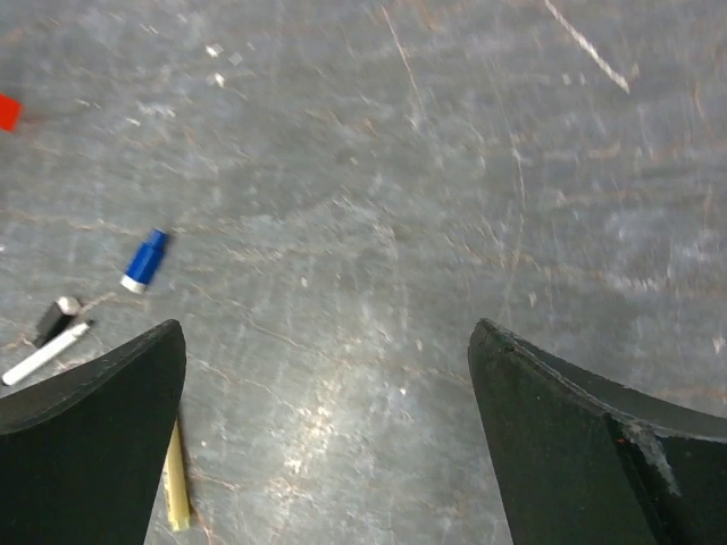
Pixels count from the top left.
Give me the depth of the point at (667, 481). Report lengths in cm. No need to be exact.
Its depth is about 6 cm.
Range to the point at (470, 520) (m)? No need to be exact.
0.22 m or so.
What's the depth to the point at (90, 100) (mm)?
362 mm or so.
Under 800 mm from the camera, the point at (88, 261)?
Yes.
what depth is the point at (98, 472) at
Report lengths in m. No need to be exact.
0.09 m or so.
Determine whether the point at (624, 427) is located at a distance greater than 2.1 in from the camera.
Yes.
